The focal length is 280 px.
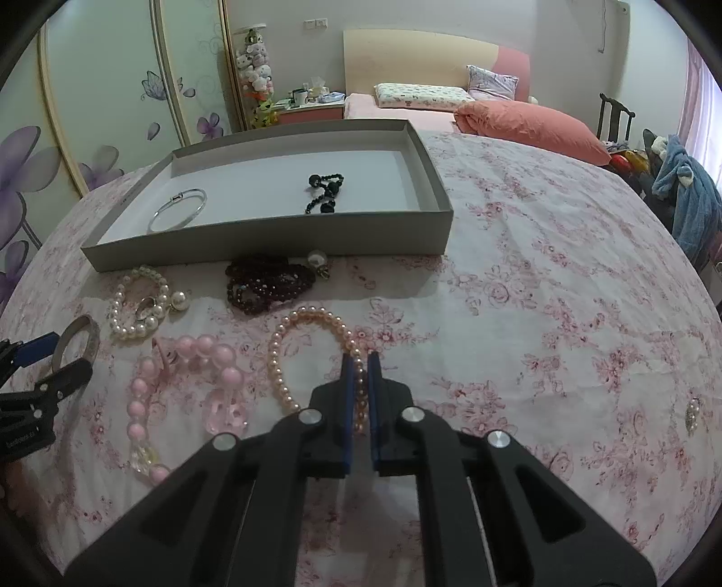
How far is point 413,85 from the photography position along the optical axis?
1552 millimetres

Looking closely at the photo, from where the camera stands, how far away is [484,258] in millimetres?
174

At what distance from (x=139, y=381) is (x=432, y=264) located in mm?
194

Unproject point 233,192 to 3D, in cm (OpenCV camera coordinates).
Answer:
(-12.6, -10.2, 24.4)

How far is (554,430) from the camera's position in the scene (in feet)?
0.324

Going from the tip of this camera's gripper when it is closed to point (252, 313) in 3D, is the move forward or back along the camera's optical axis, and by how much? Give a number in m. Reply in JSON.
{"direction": "forward", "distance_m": 0.022}

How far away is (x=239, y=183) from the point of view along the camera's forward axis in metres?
0.255

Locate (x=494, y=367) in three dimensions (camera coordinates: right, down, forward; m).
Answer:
(0.068, 0.037, 0.125)

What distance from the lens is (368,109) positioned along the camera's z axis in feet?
4.586

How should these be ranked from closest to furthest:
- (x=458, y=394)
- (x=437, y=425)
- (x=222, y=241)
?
(x=437, y=425), (x=458, y=394), (x=222, y=241)

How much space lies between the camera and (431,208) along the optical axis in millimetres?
192

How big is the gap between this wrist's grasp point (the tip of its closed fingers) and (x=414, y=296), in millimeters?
53

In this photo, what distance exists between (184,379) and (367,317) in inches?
4.26

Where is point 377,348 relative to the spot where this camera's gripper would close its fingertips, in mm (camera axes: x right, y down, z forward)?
(8, -10, 7)

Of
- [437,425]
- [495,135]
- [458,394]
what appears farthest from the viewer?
[495,135]

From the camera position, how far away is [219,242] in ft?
0.534

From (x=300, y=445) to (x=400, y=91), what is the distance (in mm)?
1924

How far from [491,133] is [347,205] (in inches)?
41.13

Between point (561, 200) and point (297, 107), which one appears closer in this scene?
point (561, 200)

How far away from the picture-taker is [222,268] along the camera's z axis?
0.176m

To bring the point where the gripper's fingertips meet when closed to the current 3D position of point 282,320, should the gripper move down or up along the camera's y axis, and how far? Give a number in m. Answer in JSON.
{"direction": "up", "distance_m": 0.022}

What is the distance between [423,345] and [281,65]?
2.336 metres

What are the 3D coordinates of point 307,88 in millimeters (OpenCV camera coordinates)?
(-406, -1582, 1675)

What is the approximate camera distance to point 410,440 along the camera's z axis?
0.235ft

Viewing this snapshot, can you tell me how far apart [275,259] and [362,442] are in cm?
12.0

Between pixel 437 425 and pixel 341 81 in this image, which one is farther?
pixel 341 81

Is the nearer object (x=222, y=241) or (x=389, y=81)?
(x=222, y=241)
